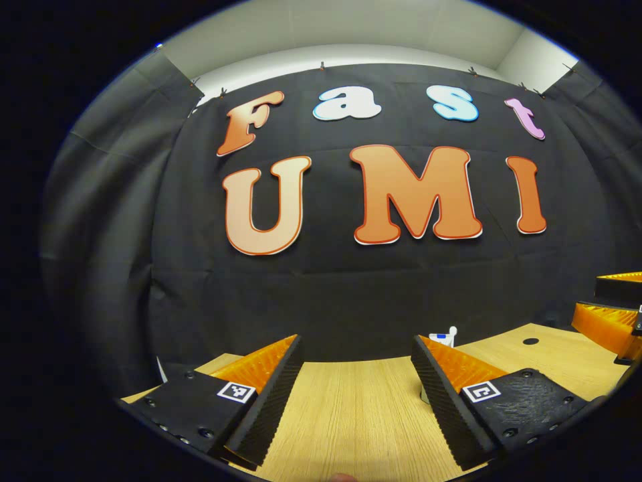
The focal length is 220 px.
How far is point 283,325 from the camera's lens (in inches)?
20.31

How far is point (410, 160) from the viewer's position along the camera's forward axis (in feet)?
1.62

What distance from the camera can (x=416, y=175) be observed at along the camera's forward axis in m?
0.49

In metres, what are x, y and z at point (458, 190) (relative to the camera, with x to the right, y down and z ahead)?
(0.355, -0.156, 0.464)

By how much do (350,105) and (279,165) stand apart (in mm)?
304

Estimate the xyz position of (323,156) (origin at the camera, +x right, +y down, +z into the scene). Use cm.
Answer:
(0.0, -25.3, 52.6)

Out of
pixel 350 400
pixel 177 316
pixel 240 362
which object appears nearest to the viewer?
pixel 240 362

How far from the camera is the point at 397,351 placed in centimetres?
47.5

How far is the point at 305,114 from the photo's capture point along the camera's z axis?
1.816 feet

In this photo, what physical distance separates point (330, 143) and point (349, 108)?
163mm

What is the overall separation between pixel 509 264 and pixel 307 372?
669 mm

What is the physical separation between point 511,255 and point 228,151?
3.145 ft

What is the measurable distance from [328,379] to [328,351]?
0.299 ft

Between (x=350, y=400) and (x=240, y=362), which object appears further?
(x=350, y=400)

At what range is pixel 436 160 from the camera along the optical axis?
18.59 inches

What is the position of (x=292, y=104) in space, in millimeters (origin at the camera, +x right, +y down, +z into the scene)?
(-114, -508, 567)

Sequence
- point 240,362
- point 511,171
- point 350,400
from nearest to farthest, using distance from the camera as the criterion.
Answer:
1. point 240,362
2. point 350,400
3. point 511,171

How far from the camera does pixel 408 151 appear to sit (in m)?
0.49

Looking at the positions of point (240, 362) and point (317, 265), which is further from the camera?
point (317, 265)

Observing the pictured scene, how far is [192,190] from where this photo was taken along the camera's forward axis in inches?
23.70

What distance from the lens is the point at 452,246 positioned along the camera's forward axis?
18.18 inches

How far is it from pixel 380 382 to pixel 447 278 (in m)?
0.33
